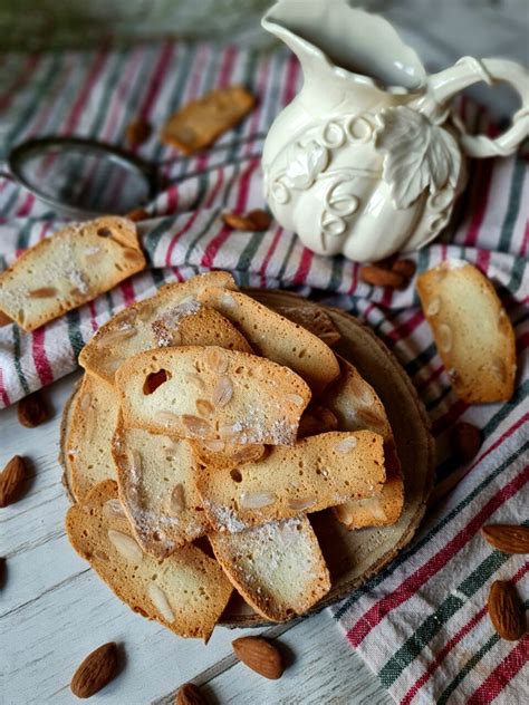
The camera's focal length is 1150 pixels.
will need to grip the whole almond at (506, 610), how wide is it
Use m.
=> 0.013
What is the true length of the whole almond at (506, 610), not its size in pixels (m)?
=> 0.024
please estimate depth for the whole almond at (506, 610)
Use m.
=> 0.441
